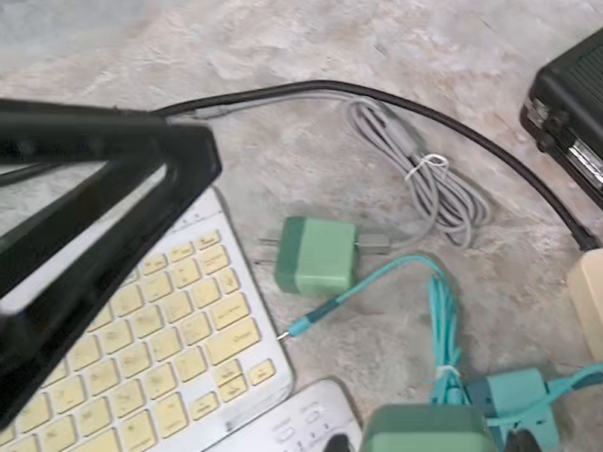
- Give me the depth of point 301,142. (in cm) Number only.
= 38.3
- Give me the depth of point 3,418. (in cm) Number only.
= 12.6
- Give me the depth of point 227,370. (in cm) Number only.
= 31.7
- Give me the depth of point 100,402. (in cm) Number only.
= 31.8
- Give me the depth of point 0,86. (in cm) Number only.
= 42.5
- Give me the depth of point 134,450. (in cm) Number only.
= 30.6
